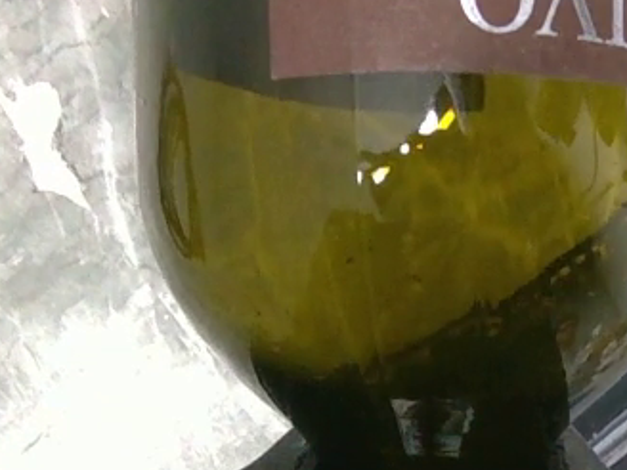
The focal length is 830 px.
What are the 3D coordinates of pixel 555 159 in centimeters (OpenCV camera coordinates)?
(2.4, -0.8, 8.0)

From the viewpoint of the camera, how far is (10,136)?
23.7 centimetres

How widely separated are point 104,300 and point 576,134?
0.189 meters

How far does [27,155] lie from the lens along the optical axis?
0.239 metres

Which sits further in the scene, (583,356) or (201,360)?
(201,360)

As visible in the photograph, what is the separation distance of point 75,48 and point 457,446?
0.591 ft

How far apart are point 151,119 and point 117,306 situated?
159 mm

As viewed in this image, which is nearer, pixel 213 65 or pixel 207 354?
pixel 213 65

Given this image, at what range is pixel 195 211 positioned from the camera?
91 mm

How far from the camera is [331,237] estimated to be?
8.3 centimetres

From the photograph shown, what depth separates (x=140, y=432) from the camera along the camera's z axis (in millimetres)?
254

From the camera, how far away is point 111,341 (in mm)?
249

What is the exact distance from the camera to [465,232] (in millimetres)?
81

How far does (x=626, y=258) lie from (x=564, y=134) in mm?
18

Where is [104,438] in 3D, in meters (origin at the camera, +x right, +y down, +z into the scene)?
(-0.060, 0.060, 0.251)

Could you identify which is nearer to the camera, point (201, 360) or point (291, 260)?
point (291, 260)

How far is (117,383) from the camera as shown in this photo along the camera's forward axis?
251 millimetres

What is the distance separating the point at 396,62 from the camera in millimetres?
77

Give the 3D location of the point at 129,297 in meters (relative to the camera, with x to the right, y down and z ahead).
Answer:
(-0.051, 0.018, 0.249)

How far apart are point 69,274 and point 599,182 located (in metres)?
0.188

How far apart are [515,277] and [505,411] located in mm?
18
